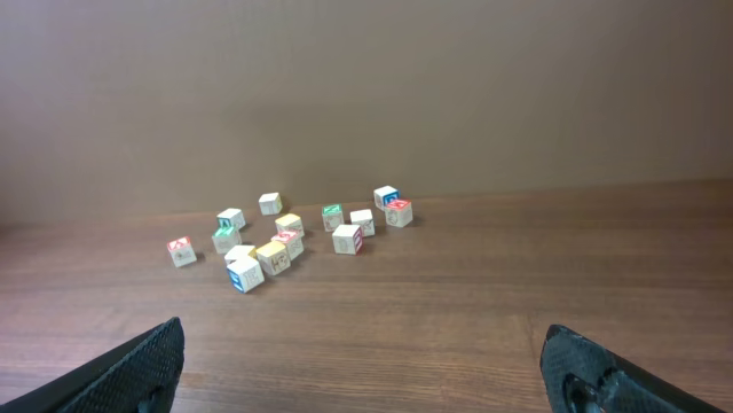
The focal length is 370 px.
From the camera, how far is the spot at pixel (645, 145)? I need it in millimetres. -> 539 mm.
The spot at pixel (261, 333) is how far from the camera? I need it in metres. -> 0.388 m.
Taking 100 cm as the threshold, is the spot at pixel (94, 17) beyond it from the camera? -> No.
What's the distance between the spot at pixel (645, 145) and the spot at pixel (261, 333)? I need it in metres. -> 0.585 m.
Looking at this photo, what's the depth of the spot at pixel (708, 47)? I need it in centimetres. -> 47.4 cm.
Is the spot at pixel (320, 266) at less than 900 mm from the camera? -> Yes.
